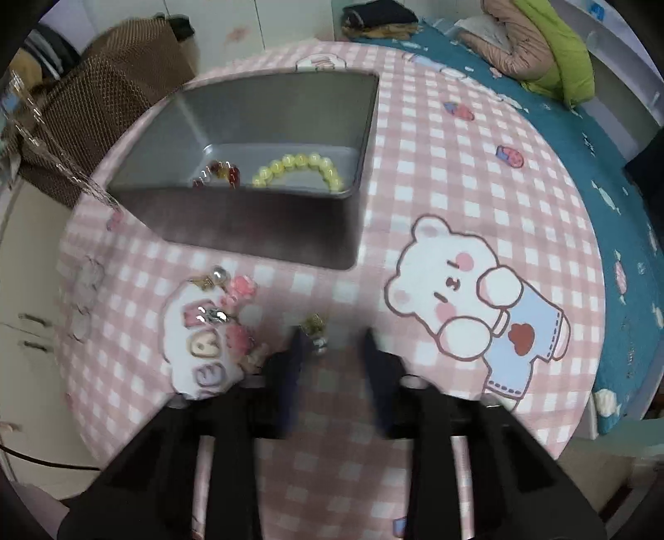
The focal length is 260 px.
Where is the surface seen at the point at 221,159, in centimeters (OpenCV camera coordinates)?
(-8.9, -9.0, 18.1)

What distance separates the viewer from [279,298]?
140 mm

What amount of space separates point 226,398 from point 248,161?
0.166m

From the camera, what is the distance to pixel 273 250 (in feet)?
0.437

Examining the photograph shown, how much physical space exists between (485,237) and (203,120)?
0.723 feet

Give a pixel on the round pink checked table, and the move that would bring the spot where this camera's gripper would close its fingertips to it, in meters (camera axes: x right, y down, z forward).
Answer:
[457, 166], offset (0.093, -0.113, 0.034)

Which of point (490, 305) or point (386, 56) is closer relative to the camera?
point (490, 305)

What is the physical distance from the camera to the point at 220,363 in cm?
12.9

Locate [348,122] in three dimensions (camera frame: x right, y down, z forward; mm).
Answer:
(11, -96, 148)

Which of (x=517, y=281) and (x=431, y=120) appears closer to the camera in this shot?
(x=517, y=281)

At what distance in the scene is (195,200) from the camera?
0.095m

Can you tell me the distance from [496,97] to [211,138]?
1.003ft

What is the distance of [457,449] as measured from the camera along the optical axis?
10.2 cm

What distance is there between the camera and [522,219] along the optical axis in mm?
145

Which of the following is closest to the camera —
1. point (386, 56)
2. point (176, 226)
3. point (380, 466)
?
point (380, 466)

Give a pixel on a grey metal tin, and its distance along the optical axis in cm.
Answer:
(266, 232), 11.4 cm

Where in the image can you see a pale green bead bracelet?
(301, 164)

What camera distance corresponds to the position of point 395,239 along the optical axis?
147 millimetres

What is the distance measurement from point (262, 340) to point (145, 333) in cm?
8.8

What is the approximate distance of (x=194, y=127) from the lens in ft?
0.521
